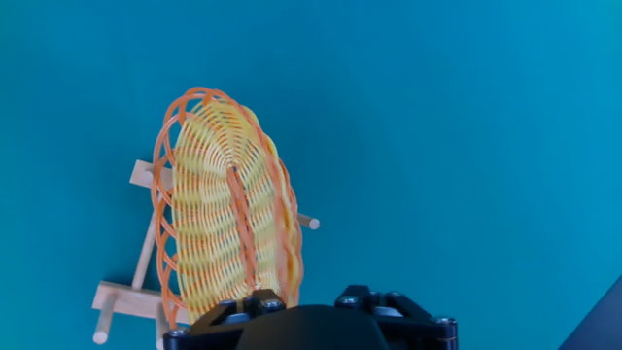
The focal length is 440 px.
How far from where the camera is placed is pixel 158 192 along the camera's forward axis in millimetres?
412

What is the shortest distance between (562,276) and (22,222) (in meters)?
0.632

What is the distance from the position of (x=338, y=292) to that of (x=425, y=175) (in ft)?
0.553

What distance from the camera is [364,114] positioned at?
1.596 ft

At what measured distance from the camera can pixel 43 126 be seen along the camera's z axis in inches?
15.06

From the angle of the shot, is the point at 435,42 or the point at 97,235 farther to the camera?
the point at 435,42

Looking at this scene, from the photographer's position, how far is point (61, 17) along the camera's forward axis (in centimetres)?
38.3

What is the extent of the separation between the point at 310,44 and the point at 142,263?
0.274m

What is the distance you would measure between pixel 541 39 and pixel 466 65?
0.125m

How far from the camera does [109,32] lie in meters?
0.397

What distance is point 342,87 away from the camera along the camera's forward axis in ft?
1.562

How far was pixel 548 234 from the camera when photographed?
58.5cm

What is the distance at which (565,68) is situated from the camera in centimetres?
58.3

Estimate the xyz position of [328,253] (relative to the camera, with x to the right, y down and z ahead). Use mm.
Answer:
(14, 79, 478)

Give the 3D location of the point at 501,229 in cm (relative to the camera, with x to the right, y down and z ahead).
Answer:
(23.6, 6.2, 55.7)

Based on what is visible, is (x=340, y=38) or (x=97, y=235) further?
(x=340, y=38)

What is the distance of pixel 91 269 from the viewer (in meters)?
0.400

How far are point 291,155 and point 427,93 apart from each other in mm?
181

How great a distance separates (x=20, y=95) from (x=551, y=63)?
1.965ft

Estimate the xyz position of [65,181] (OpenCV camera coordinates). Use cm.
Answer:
(-22.1, 0.0, 39.0)

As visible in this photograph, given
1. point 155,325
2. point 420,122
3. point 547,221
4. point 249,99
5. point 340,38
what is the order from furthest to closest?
point 547,221 → point 420,122 → point 340,38 → point 249,99 → point 155,325

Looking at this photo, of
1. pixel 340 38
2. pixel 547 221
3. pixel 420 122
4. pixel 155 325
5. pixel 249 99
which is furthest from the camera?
pixel 547 221
